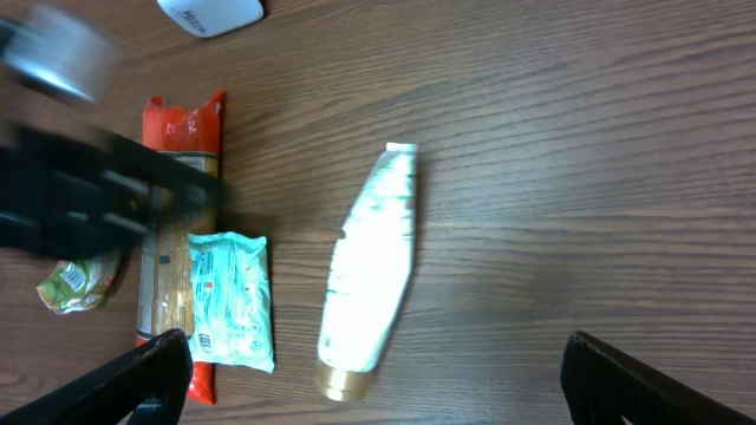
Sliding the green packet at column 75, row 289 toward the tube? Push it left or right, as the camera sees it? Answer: Right.
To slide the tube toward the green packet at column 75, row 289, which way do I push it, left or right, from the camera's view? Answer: Left.
